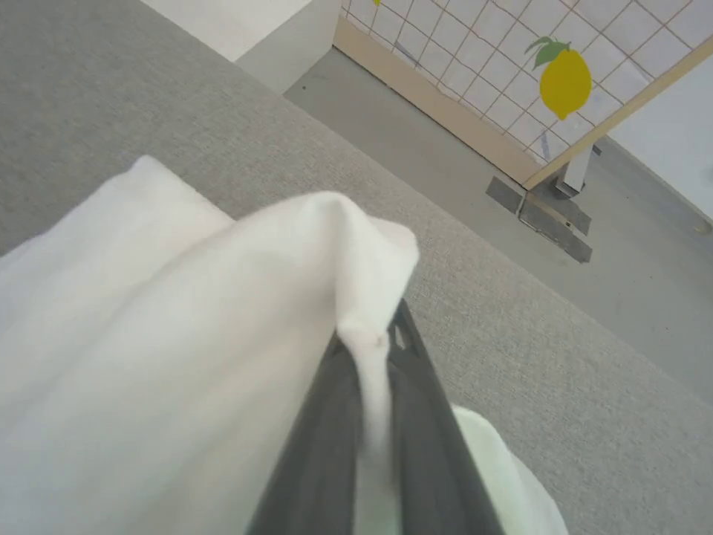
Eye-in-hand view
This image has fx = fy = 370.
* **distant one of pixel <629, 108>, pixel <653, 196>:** Pixel <653, 196>.
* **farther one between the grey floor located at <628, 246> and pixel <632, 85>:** The grey floor located at <628, 246>.
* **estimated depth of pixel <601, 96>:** 52.2 cm.
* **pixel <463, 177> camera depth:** 71.0 cm.
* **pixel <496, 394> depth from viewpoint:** 17.3 cm.
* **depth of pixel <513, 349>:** 18.6 cm.
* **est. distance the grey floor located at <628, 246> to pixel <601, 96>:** 40.2 cm.
